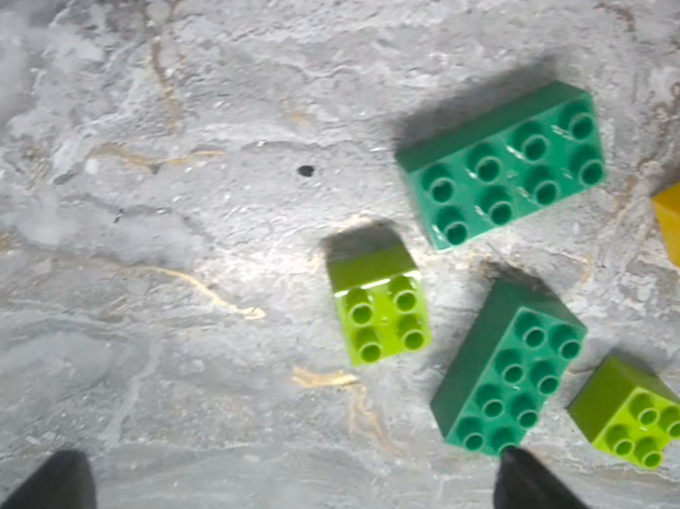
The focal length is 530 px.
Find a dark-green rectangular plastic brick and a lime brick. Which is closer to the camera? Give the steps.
Dark-green rectangular plastic brick: at (521, 159), depth ~ 16.8 cm
Lime brick: at (631, 417), depth ~ 21.3 cm
Comparison: 16.8 < 21.3
Closer to the camera: dark-green rectangular plastic brick
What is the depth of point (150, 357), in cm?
20.6
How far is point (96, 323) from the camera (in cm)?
19.9
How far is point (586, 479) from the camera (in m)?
0.249
